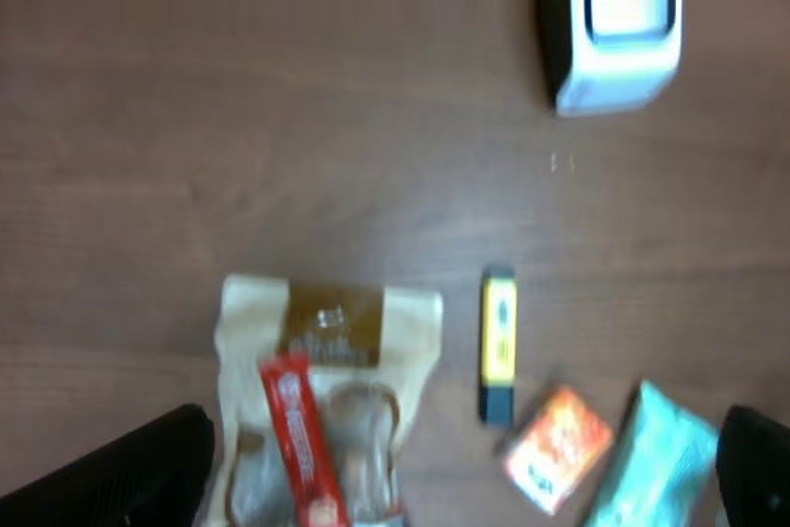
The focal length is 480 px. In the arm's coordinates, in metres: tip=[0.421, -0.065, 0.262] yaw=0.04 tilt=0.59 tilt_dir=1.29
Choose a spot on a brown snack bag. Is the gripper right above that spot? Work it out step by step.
Brown snack bag: pixel (367, 330)
Where the gripper would land: (384, 345)
Offset right in the image ≈ -0.013 m
Offset up in the image ≈ 0.011 m
Image right, in the arm's axes = (cos(yaw), sin(yaw)) = (cos(0.04), sin(0.04)) = (0.999, 0.040)
Image up, in the arm's axes = (-sin(yaw), cos(yaw)) = (-0.040, 0.999)
Move = offset right × image right + offset up × image up = -0.013 × (0.999, 0.040) + 0.011 × (-0.040, 0.999) = (-0.013, 0.010) m
New position = tip + move = (0.421, -0.065) + (-0.013, 0.010) = (0.408, -0.055) m
Distance to move = √((-0.013)² + 0.010²) = 0.016 m
Lined up (within 0.02 m)? 0.016 < 0.02, so yes
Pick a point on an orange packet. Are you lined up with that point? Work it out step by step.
Orange packet: pixel (561, 445)
Where the gripper would land: (384, 345)
Offset right in the image ≈ 0.129 m
Offset up in the image ≈ -0.072 m
Image right, in the arm's axes = (cos(yaw), sin(yaw)) = (cos(0.04), sin(0.04)) = (0.999, 0.040)
Image up, in the arm's axes = (-sin(yaw), cos(yaw)) = (-0.040, 0.999)
Move = offset right × image right + offset up × image up = 0.129 × (0.999, 0.040) + (-0.072) × (-0.040, 0.999) = (0.132, -0.067) m
New position = tip + move = (0.421, -0.065) + (0.132, -0.067) = (0.553, -0.132) m
Distance to move = √(0.132² + (-0.067)²) = 0.148 m
Lined up (within 0.02 m)? 0.148 ≥ 0.02, so no
